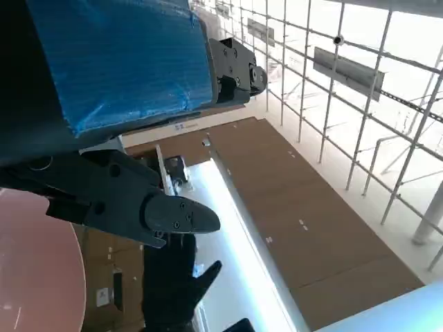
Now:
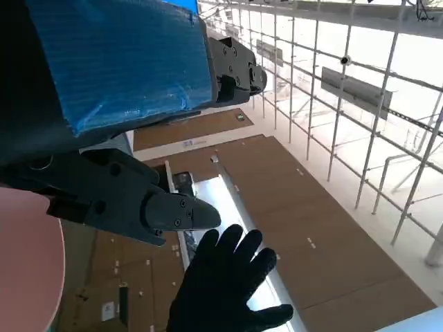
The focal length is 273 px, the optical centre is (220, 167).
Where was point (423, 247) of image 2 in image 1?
[411, 226]
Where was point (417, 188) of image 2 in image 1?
[407, 169]
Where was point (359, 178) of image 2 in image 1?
[350, 160]
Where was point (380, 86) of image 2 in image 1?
[373, 66]
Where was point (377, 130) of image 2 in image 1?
[369, 112]
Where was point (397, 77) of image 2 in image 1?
[390, 57]
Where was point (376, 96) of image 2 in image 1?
[369, 77]
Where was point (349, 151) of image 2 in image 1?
[340, 132]
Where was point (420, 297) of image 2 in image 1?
[407, 275]
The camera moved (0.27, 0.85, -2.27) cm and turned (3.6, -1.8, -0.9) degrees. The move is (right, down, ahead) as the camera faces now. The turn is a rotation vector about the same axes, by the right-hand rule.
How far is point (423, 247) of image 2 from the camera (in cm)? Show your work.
Same point in image 1: (411, 226)
Lens distortion: small
Corrected for the turn = (411, 226) rotated by (-3.6, 1.8, 0.9) degrees = (426, 249)
Parallax in x = 426 - 423 = 3 px, too small to triangulate
Estimated depth ~ 194.9 cm
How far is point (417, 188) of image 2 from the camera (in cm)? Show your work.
Same point in image 1: (407, 169)
Lens distortion: small
Corrected for the turn = (407, 169) rotated by (-3.6, 1.8, 0.9) degrees = (420, 190)
Parallax in x = 420 - 417 = 3 px, too small to triangulate
Estimated depth ~ 207.9 cm
